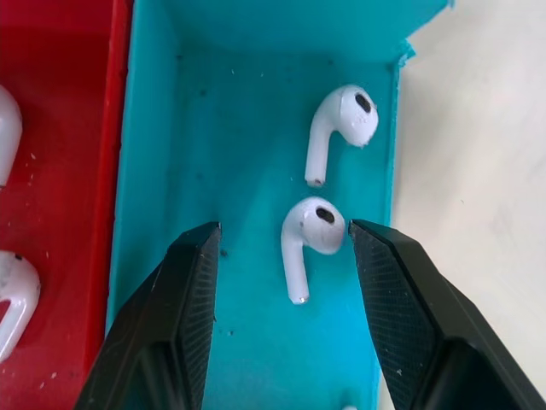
From the camera, how far is the surface at (250, 15)? Measure in centimetres. Leave out the unit.
Answer: 10.4
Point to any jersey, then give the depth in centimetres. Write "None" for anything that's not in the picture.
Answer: None
